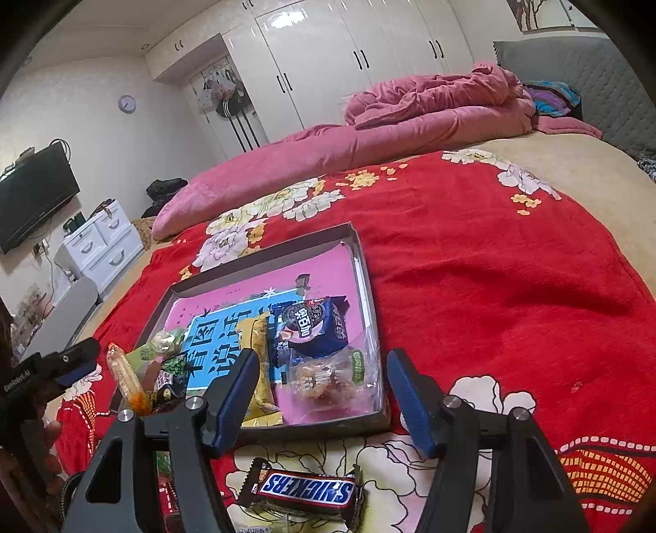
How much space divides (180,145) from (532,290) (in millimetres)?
3286

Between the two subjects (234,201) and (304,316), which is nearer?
(304,316)

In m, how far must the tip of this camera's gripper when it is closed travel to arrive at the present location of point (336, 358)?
0.027

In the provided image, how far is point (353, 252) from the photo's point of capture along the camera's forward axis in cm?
27.9

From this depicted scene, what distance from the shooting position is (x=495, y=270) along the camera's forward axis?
0.600 feet

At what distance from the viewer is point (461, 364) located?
14.8 centimetres

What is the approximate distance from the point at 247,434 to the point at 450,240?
25.1cm

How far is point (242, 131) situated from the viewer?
9.018ft

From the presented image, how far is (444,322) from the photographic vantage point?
0.592ft

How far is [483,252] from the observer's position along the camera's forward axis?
0.200 m

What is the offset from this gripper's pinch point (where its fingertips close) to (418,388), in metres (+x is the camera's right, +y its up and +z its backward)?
(0.034, -0.001, 0.045)

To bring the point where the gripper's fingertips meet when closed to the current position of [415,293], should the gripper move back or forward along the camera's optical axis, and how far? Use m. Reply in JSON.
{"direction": "forward", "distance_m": 0.082}

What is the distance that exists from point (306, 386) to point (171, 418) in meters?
0.094

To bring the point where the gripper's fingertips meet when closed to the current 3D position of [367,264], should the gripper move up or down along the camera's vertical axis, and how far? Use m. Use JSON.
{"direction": "up", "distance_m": 0.061}

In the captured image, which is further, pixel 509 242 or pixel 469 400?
pixel 509 242

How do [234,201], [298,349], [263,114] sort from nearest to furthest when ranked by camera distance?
[298,349] → [234,201] → [263,114]

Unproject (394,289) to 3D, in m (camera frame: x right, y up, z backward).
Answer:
(0.063, -0.002, -0.226)

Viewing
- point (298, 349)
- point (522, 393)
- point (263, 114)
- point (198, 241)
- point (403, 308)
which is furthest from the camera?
point (263, 114)

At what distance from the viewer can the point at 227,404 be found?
0.255 ft

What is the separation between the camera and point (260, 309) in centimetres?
27.4

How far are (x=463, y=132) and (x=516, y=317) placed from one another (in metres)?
0.642

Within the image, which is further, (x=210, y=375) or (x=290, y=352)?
(x=210, y=375)

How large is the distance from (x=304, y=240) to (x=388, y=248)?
104 mm

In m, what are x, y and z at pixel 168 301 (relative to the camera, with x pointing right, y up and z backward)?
(-0.247, -0.023, -0.343)

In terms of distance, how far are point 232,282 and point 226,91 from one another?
131.74 inches

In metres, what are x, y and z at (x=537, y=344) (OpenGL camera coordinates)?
(0.156, -0.042, -0.132)

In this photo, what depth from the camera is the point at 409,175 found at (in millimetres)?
388
